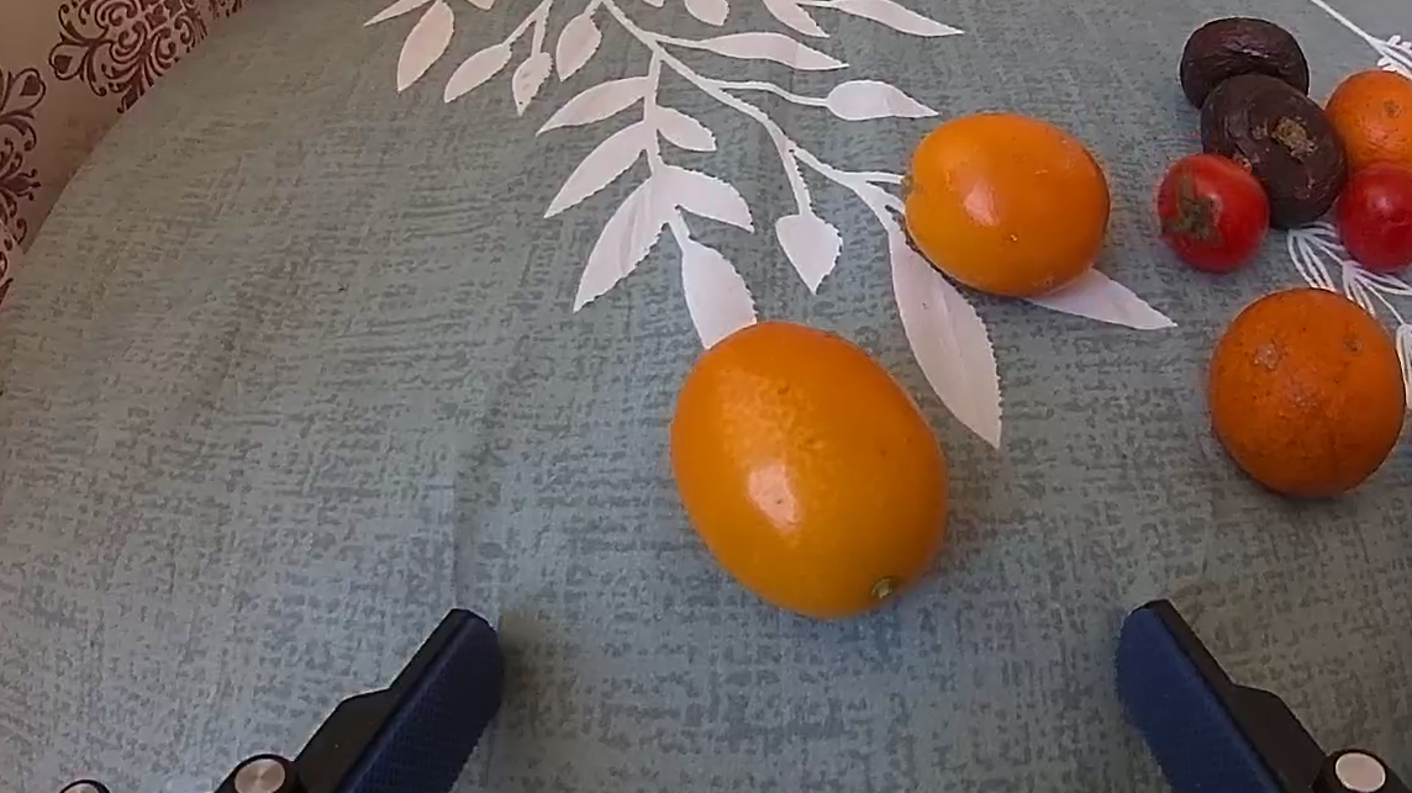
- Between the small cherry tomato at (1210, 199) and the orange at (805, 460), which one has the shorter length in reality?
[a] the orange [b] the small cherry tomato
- [b] the small cherry tomato
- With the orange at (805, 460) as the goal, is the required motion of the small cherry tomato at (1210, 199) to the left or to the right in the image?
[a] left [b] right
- [a] left
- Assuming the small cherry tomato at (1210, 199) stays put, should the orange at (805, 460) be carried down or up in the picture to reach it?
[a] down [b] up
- [b] up
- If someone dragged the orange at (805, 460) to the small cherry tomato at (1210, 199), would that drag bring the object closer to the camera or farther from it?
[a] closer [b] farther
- [b] farther
